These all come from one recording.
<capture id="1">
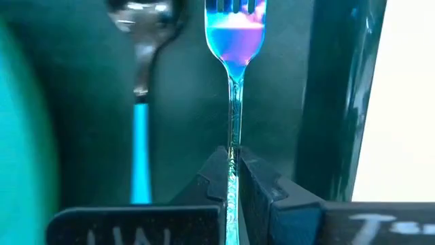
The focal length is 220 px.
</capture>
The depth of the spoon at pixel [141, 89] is 11.8cm.
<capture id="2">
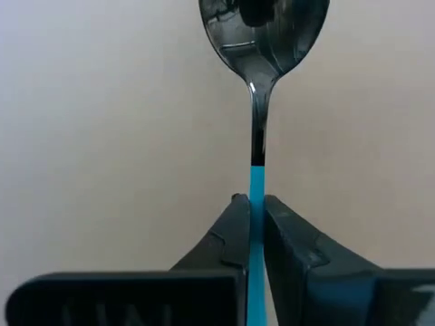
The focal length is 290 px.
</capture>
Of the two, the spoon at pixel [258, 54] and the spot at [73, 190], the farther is the spot at [73, 190].
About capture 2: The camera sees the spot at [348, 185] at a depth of 13.5cm.
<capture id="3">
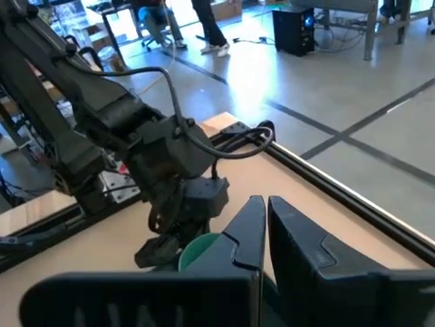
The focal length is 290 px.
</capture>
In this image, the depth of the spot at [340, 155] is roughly 193.7cm.
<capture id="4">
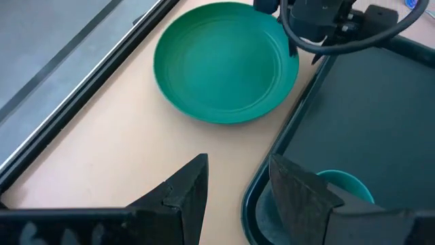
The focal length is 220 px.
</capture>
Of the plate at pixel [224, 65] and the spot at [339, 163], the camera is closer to the spot at [339, 163].
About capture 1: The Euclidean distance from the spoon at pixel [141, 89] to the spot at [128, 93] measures 0.8cm.
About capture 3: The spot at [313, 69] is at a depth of 307.8cm.
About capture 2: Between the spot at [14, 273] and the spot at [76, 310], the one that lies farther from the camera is the spot at [14, 273].
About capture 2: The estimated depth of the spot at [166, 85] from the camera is 13.9cm.
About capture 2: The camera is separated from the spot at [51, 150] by 14.4cm.
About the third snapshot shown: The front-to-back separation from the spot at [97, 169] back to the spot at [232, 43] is 368.4cm.
